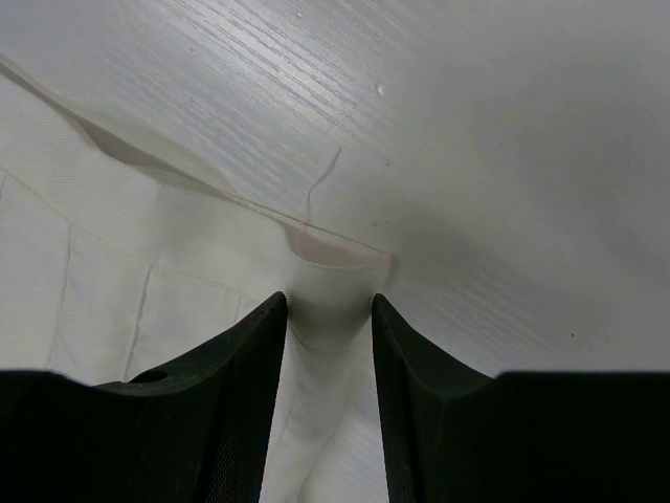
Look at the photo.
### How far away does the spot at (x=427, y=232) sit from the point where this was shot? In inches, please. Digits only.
5.8

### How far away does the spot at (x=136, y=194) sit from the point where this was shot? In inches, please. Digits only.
6.0

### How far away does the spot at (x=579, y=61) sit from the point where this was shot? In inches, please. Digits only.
4.8

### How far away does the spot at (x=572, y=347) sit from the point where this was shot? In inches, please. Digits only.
6.0

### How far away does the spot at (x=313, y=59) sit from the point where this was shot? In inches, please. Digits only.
5.3

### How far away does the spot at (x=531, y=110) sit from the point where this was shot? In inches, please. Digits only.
5.1

